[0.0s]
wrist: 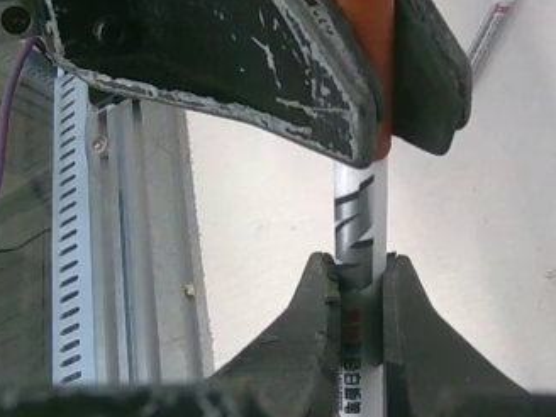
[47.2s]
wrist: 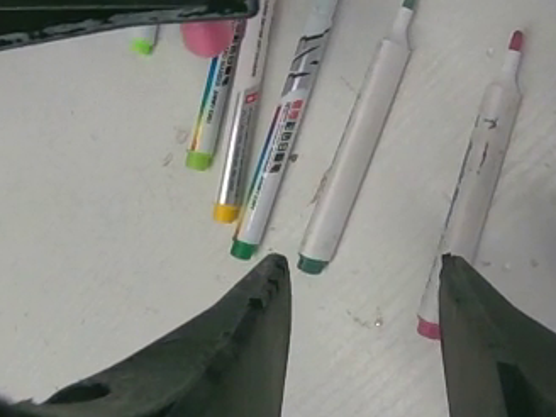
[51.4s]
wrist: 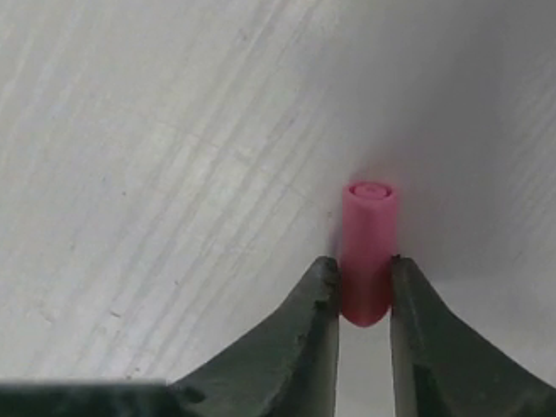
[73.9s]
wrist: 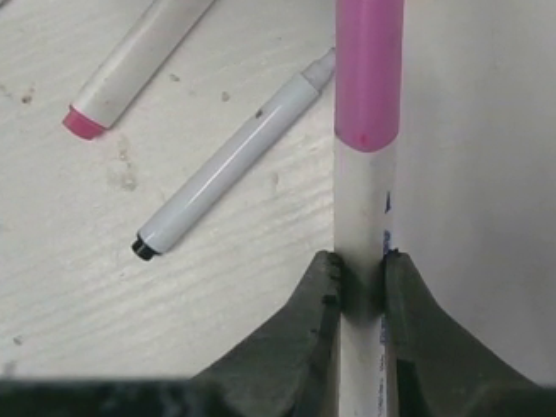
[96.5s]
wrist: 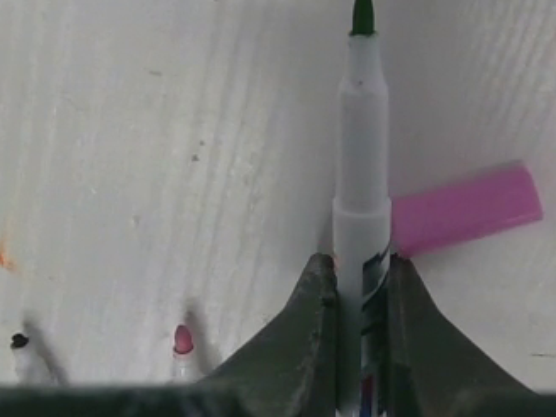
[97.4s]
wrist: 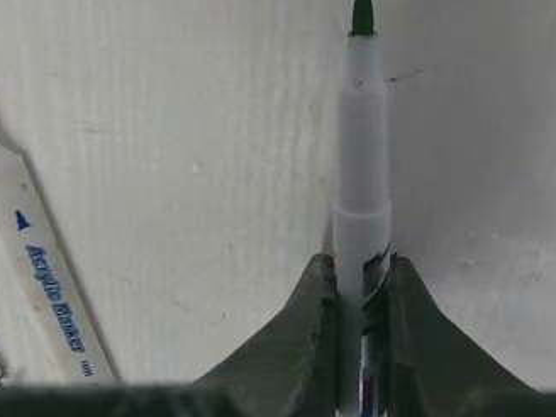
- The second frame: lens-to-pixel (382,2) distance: 245 millimetres
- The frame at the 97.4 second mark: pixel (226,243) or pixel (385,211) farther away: pixel (226,243)
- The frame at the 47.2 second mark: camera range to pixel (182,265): 291 millimetres
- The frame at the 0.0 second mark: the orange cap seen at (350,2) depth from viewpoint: 104 millimetres
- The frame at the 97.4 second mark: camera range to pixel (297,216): 149 millimetres
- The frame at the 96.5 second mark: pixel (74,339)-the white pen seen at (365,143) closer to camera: the white pen seen at (365,143)
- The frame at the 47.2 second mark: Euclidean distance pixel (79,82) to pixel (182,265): 99 millimetres
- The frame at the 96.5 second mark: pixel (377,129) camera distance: 108 millimetres
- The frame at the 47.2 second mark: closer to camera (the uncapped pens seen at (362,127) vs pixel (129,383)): pixel (129,383)
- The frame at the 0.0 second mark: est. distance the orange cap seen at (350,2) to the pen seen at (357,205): 36 millimetres
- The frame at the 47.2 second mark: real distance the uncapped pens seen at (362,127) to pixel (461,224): 51 millimetres
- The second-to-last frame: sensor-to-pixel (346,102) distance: 106 millimetres
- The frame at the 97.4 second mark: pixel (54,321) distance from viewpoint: 171 millimetres
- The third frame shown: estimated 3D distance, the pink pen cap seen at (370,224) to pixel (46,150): 75 millimetres
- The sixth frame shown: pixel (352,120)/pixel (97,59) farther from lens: pixel (97,59)
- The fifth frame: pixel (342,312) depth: 107 millimetres
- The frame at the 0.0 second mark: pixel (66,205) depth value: 488 millimetres
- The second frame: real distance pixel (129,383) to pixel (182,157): 214 millimetres
